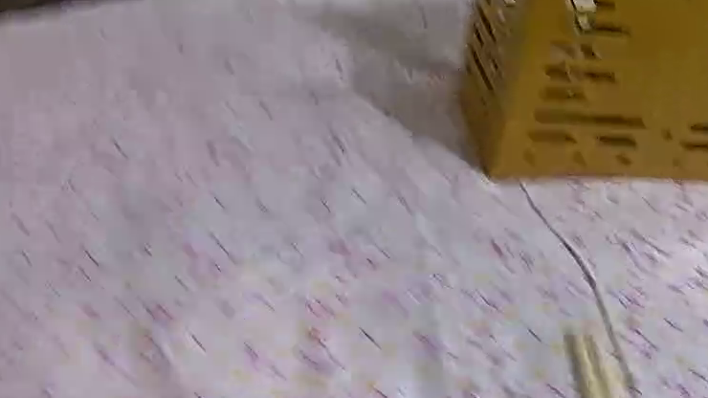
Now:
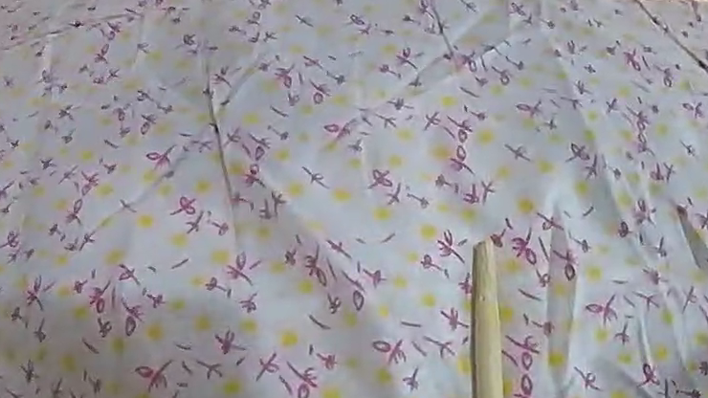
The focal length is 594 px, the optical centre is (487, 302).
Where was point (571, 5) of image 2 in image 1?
[451, 194]
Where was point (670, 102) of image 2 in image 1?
[524, 289]
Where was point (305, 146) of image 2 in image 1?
[196, 316]
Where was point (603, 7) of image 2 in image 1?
[482, 194]
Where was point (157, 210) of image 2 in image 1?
[80, 352]
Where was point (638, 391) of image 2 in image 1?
out of view
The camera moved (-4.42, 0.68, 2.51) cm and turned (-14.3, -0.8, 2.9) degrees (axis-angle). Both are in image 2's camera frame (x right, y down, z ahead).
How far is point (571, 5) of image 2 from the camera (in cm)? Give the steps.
Match in image 1: (451, 194)
Lens distortion: too large to triangulate
Depth ≈ 19.1 cm
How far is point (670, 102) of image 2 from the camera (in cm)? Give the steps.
Match in image 1: (524, 289)
Lens distortion: too large to triangulate
Depth ≈ 17.7 cm
